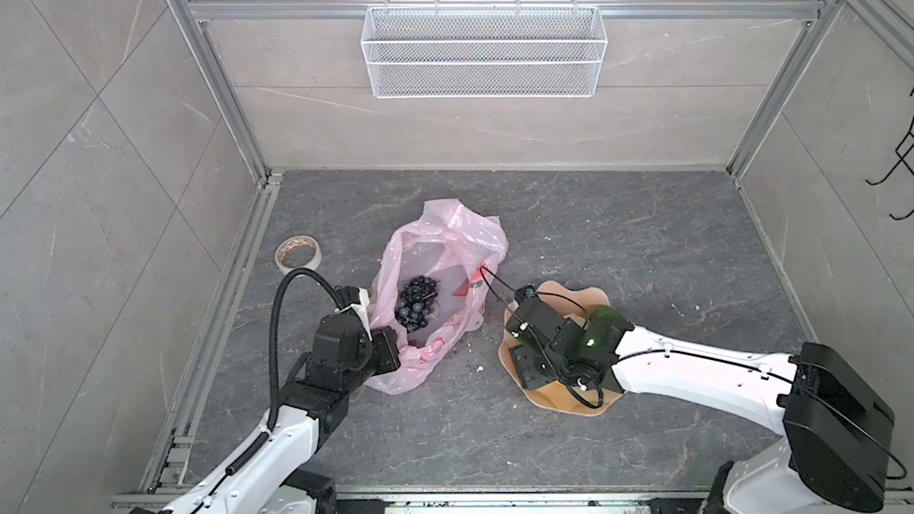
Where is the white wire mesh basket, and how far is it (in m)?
(409, 57), 0.956 m
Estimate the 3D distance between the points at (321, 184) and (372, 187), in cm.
12.5
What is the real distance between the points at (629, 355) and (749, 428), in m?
0.456
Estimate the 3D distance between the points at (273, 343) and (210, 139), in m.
0.614
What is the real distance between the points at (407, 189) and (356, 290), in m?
0.436
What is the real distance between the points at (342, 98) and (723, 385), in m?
0.917
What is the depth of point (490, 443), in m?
0.833
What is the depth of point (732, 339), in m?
0.955
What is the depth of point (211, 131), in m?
1.063
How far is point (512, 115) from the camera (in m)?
1.153
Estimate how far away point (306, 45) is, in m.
1.014
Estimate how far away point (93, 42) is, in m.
0.735
